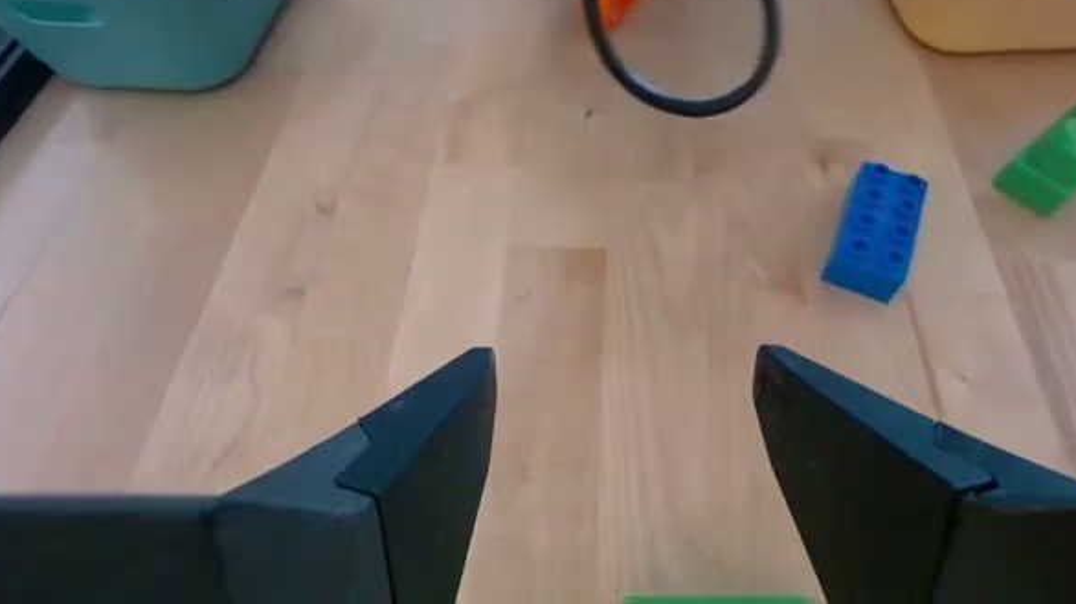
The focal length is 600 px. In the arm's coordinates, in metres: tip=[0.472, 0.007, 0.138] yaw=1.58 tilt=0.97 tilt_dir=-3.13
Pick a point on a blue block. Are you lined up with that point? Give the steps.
Blue block: at (873, 248)
Spot straight below the gripper: (602, 543)
Offset right in the image ≈ 0.124 m
Offset up in the image ≈ 0.117 m
Image right, in the arm's axes = (cos(yaw), sin(yaw)) = (cos(1.58), sin(1.58)) = (-0.009, 1.000)
Image up, in the arm's axes = (-sin(yaw), cos(yaw)) = (-1.000, -0.009)
Move = offset right × image right + offset up × image up = 0.124 × (-0.009, 1.000) + 0.117 × (-1.000, -0.009) = (-0.118, 0.123) m
New position = tip + move = (0.472, 0.007) + (-0.118, 0.123) = (0.354, 0.130) m
Length of the move = √((-0.118)² + 0.123²) = 0.170 m
Lined up (within 0.02 m)? 0.170 ≥ 0.02, so no
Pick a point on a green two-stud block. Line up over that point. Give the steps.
Green two-stud block: at (1053, 169)
Spot straight below the gripper: (602, 543)
Offset right in the image ≈ 0.219 m
Offset up in the image ≈ 0.158 m
Image right, in the arm's axes = (cos(yaw), sin(yaw)) = (cos(1.58), sin(1.58)) = (-0.009, 1.000)
Image up, in the arm's axes = (-sin(yaw), cos(yaw)) = (-1.000, -0.009)
Move = offset right × image right + offset up × image up = 0.219 × (-0.009, 1.000) + 0.158 × (-1.000, -0.009) = (-0.160, 0.218) m
New position = tip + move = (0.472, 0.007) + (-0.160, 0.218) = (0.312, 0.225) m
Length of the move = √((-0.160)² + 0.218²) = 0.270 m
Lined up before the move (within 0.02 m)? 0.270 ≥ 0.02, so no
